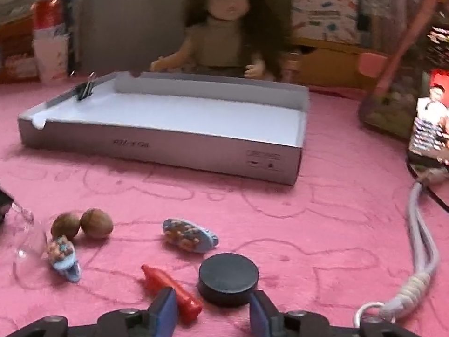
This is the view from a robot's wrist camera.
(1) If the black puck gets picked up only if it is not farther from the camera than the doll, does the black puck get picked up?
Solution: yes
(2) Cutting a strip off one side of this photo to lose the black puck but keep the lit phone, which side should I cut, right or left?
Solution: left
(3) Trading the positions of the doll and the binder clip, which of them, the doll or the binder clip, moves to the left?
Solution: the doll
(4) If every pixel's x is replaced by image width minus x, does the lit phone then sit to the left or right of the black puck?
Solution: left
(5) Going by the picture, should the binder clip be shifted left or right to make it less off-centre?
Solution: right
